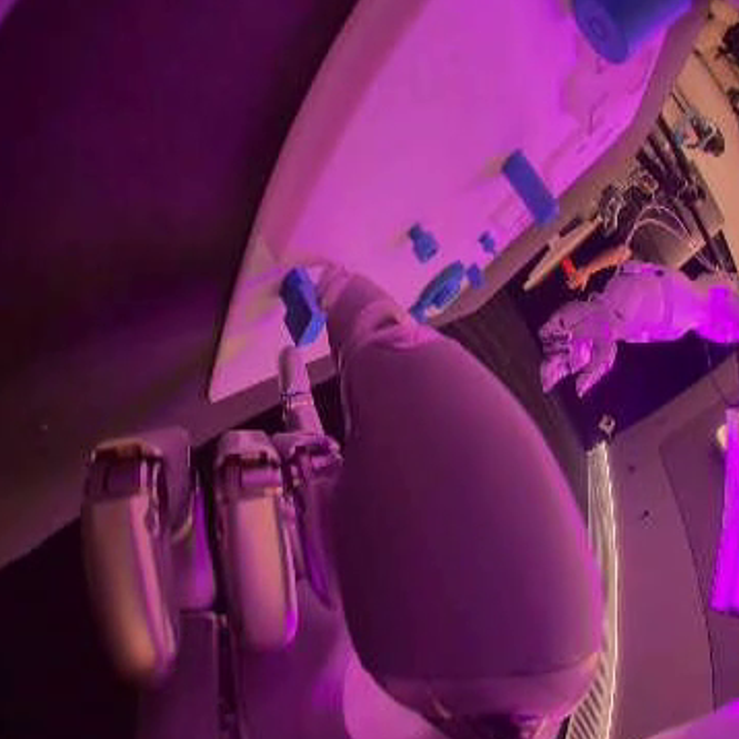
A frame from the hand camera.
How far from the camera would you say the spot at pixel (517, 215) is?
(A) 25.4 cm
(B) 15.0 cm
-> (A) 25.4 cm
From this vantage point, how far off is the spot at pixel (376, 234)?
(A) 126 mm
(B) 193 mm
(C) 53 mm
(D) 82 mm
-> (A) 126 mm
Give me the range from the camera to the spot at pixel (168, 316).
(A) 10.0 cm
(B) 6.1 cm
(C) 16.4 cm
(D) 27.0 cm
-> (A) 10.0 cm
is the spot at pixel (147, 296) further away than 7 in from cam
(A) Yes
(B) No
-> (B) No
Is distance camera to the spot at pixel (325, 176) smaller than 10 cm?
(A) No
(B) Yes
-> (B) Yes
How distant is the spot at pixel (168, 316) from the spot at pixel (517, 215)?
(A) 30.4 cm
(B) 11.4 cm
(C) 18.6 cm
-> (A) 30.4 cm
